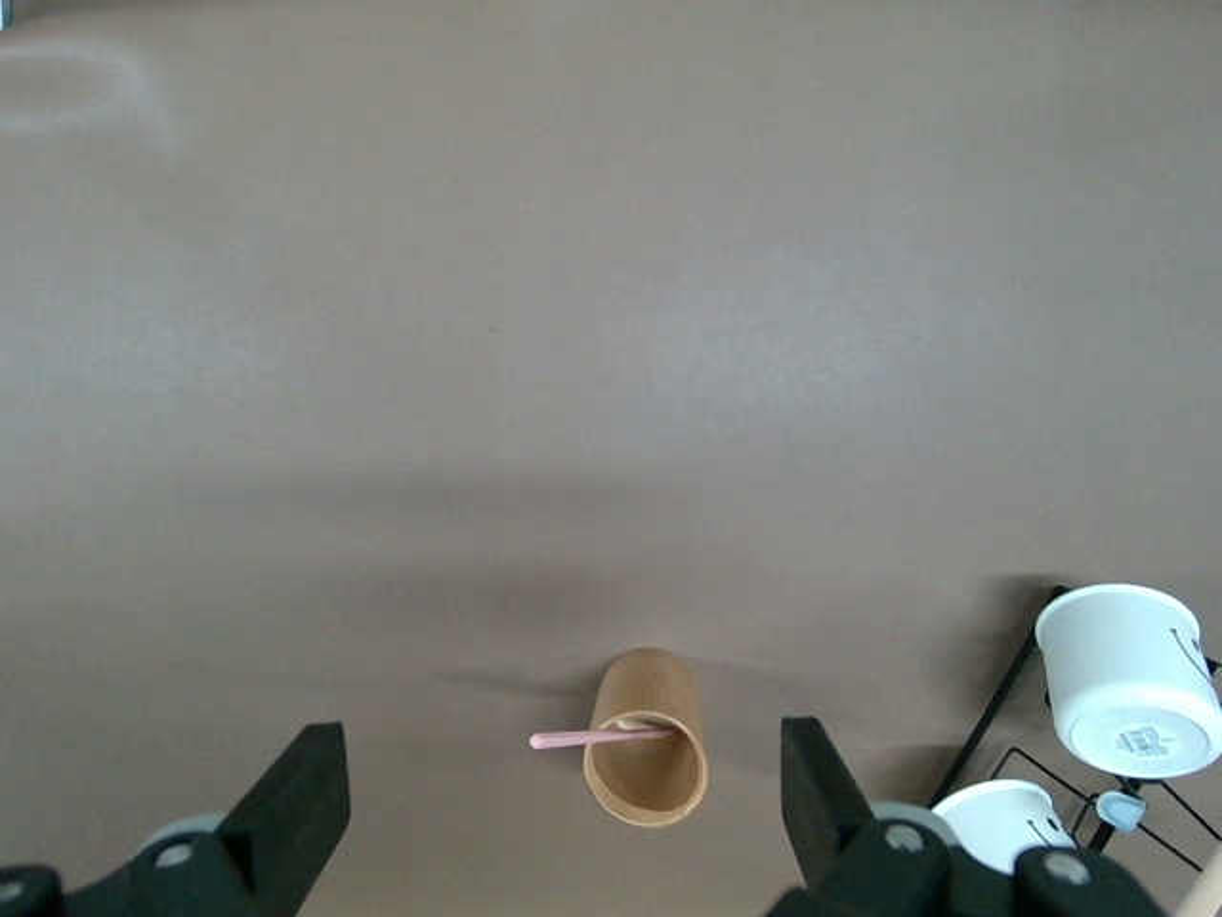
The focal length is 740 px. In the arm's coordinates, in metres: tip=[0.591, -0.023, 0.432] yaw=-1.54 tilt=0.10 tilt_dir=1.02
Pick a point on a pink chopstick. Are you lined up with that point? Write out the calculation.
Pink chopstick: pixel (600, 736)
Where the gripper would land: (643, 503)
Offset right in the image ≈ -0.024 m
Offset up in the image ≈ -0.138 m
Image right, in the arm's axes = (cos(yaw), sin(yaw)) = (cos(-1.54), sin(-1.54)) = (0.031, -1.000)
Image up, in the arm's axes = (-sin(yaw), cos(yaw)) = (1.000, 0.031)
Move = offset right × image right + offset up × image up = -0.024 × (0.031, -1.000) + (-0.138) × (1.000, 0.031) = (-0.139, 0.020) m
Target = tip + move = (0.591, -0.023) + (-0.139, 0.020) = (0.452, -0.003) m
Length of the move = √((-0.139)² + 0.020²) = 0.140 m
Lined up (within 0.02 m)? 0.140 ≥ 0.02, so no
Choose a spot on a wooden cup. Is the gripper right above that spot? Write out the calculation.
Wooden cup: pixel (652, 782)
Where the gripper would land: (643, 503)
Offset right in the image ≈ 0.007 m
Offset up in the image ≈ -0.190 m
Image right, in the arm's axes = (cos(yaw), sin(yaw)) = (cos(-1.54), sin(-1.54)) = (0.031, -1.000)
Image up, in the arm's axes = (-sin(yaw), cos(yaw)) = (1.000, 0.031)
Move = offset right × image right + offset up × image up = 0.007 × (0.031, -1.000) + (-0.190) × (1.000, 0.031) = (-0.190, -0.013) m
Target = tip + move = (0.591, -0.023) + (-0.190, -0.013) = (0.401, -0.036) m
Length of the move = √((-0.190)² + (-0.013)²) = 0.190 m
Lined up (within 0.02 m)? 0.190 ≥ 0.02, so no
